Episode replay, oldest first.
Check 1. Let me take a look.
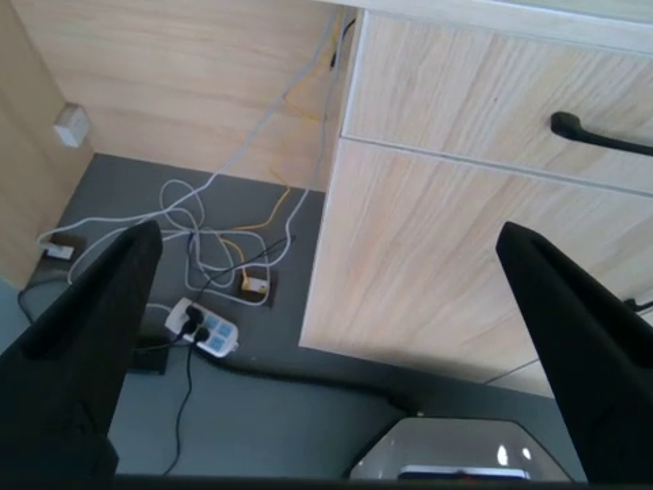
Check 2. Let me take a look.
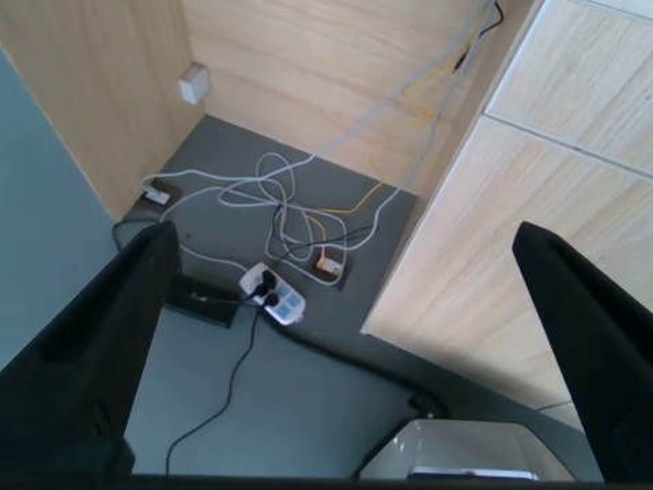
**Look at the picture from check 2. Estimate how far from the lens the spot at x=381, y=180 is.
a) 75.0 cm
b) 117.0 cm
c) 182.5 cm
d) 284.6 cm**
b)

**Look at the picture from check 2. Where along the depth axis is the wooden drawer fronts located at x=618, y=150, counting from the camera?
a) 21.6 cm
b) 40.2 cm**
b)

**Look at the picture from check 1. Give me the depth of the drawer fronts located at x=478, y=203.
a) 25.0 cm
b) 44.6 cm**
b)

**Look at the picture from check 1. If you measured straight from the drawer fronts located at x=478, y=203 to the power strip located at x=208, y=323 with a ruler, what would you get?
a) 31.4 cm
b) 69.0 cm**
b)

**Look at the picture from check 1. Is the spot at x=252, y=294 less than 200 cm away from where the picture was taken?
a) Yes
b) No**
a)

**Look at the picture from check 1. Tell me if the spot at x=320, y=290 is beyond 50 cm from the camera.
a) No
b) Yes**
b)

